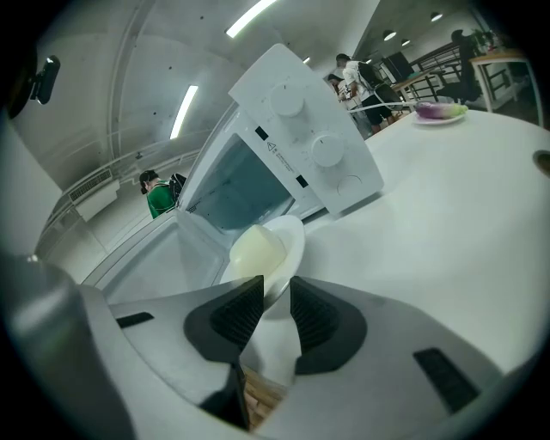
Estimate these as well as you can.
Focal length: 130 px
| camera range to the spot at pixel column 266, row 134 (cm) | 18.1 |
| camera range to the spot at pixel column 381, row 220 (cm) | 14.5 |
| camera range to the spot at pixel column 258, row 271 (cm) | 13.1 |
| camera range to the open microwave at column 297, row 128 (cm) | 13.9 |
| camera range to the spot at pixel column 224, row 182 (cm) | 50.5 |
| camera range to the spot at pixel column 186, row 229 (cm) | 31.7 |
